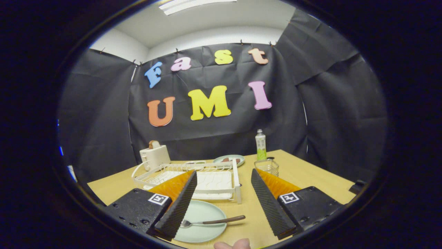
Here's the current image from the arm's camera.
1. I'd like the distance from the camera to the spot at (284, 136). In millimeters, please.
About 928 millimeters
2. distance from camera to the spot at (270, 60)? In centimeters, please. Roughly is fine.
About 97 centimeters
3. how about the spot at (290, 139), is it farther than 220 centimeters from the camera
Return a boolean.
False
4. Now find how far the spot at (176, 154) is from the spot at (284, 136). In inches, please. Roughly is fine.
About 40 inches
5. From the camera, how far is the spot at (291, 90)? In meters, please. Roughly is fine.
About 0.92 meters
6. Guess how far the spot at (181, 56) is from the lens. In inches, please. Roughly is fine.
About 38 inches
